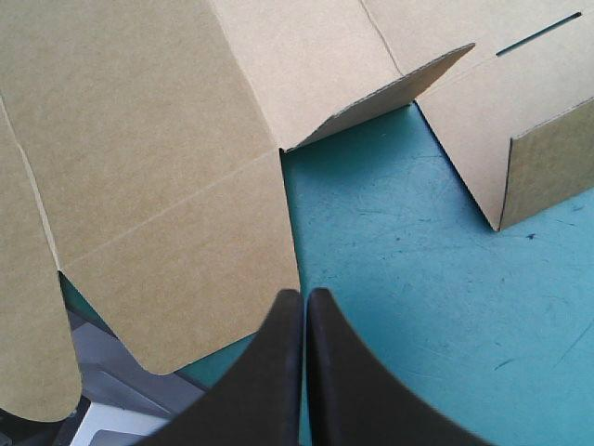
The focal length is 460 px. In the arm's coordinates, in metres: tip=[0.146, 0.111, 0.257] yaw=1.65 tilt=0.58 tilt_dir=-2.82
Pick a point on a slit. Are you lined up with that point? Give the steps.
Slit: at (572, 18)
Where the gripper would land: (339, 305)
Gap right in the picture ≈ 0.156 m
Gap up in the picture ≈ 0.192 m
Picture right, in the arm's axes = (cos(yaw), sin(yaw)) = (cos(1.65), sin(1.65)) = (-0.079, 0.997)
Picture up, in the arm's axes = (-sin(yaw), cos(yaw)) = (-0.997, -0.079)
Move = gap right × picture right + gap up × picture up = 0.156 × (-0.079, 0.997) + 0.192 × (-0.997, -0.079) = (-0.204, 0.140) m
New position = tip + move = (0.146, 0.111) + (-0.204, 0.140) = (-0.058, 0.251) m
Distance to move = √((-0.204)² + 0.140²) = 0.247 m
Lined up (within 0.02 m)? 0.247 ≥ 0.02, so no
